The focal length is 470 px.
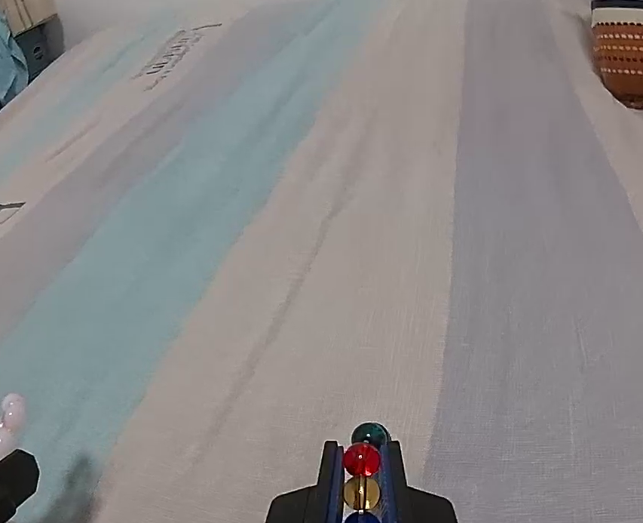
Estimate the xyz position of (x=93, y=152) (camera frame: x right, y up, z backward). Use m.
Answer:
(-0.296, 0.152, -0.545)

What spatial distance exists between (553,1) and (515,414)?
0.907 m

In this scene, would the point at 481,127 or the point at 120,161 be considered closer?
the point at 481,127

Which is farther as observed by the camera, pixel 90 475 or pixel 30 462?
pixel 90 475

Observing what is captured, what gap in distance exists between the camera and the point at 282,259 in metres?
0.303

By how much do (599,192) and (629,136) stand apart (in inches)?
6.26

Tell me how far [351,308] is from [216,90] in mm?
477

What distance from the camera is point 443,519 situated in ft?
0.247

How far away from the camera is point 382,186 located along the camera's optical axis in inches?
14.30

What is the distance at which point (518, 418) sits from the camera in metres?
0.188

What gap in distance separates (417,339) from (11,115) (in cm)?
97.4

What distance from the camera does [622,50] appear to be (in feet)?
1.510

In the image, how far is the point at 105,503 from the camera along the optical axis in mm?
180

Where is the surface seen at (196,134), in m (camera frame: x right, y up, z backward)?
(-0.143, 0.147, -0.506)

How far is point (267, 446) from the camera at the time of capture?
0.197 meters

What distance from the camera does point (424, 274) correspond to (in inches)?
10.83

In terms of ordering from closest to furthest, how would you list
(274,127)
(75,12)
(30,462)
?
(30,462)
(274,127)
(75,12)
